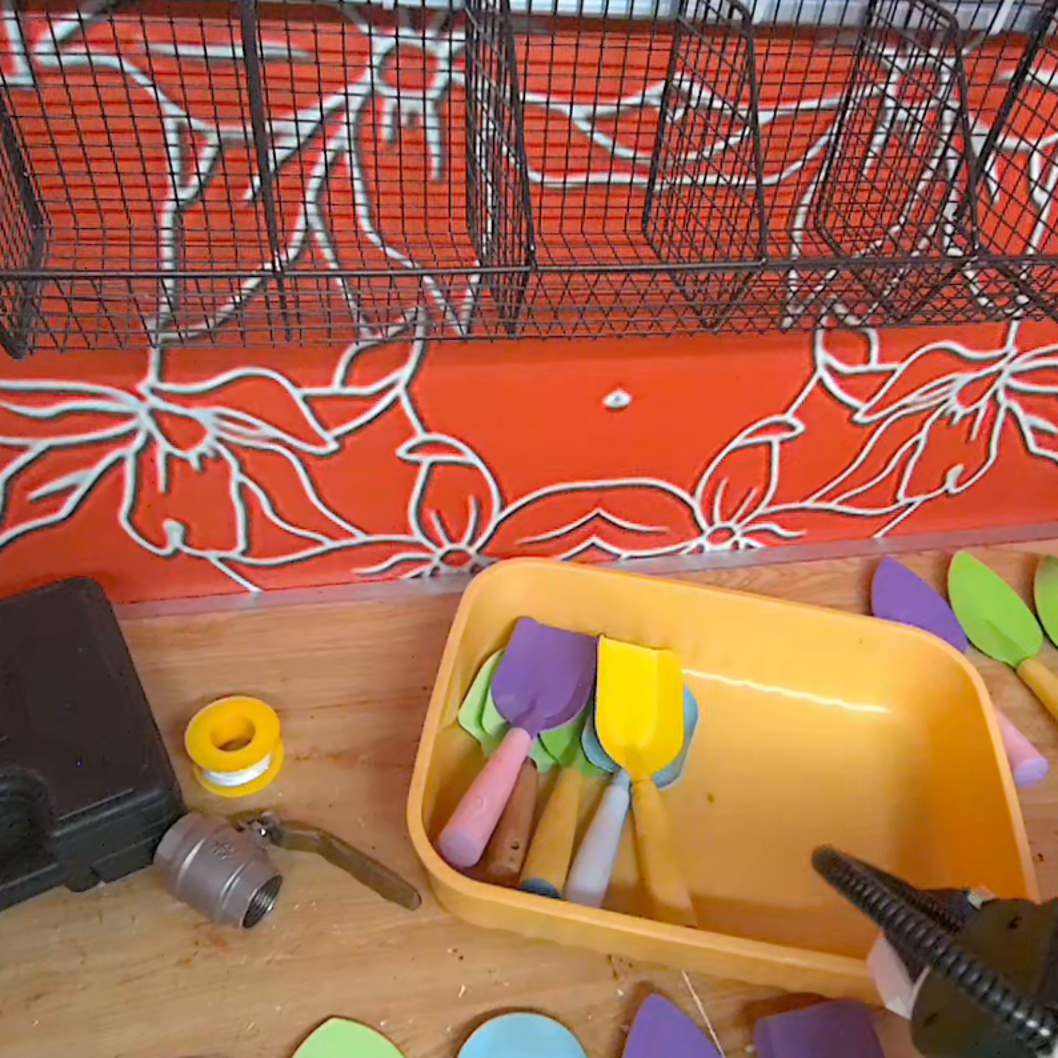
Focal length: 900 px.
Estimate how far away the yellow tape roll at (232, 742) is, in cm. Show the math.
Real size ≈ 6.2 cm
Opposite edges: (222, 697), (247, 794)
Size in pixels = √((247 − 222)² + (794 − 697)²) = 100 px
Distance = focal length × real size / size in pixels = 900 × 6.2 / 100 = 55.8 cm
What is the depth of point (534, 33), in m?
0.48
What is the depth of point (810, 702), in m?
0.66
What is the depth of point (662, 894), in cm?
54.2
